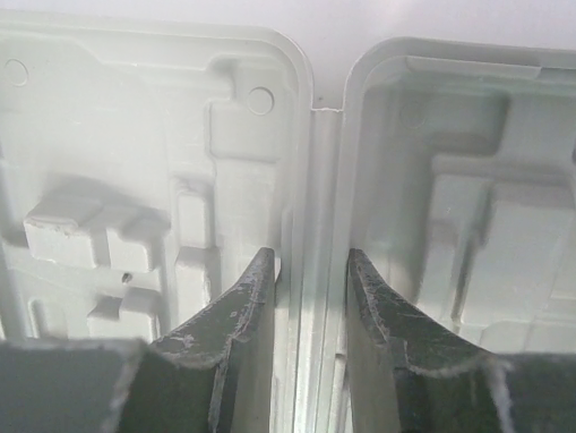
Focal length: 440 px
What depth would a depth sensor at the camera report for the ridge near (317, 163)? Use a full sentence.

The depth of the ridge near (317, 163) is 12.6 cm.

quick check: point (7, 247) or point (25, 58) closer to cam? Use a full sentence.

In the depth comparison of point (7, 247) and point (25, 58), the closer one is point (25, 58).

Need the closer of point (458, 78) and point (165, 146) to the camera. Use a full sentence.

From the camera's viewpoint, the closer of point (458, 78) and point (165, 146) is point (458, 78).

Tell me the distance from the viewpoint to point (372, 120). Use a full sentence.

In this image, the depth of point (372, 120) is roughly 12.8 cm.

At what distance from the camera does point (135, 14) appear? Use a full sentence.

In this image, the depth of point (135, 14) is roughly 14.2 cm.

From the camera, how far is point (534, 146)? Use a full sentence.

Seen from the camera, point (534, 146) lies at a depth of 12.6 cm.

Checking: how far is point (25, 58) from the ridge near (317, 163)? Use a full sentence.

Measured point to point, point (25, 58) and the ridge near (317, 163) are 10.4 cm apart.

